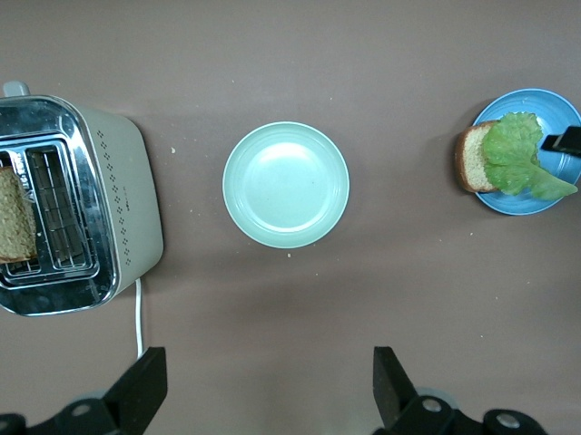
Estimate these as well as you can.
To drag the toaster toward the centre of the photo, which way should it be pulled, left or right?
[A] right
[B] left
Answer: A
If the toaster slid a bit leftward in the camera's view, would the room between it and the gripper become smaller or larger?
[A] larger
[B] smaller
Answer: A
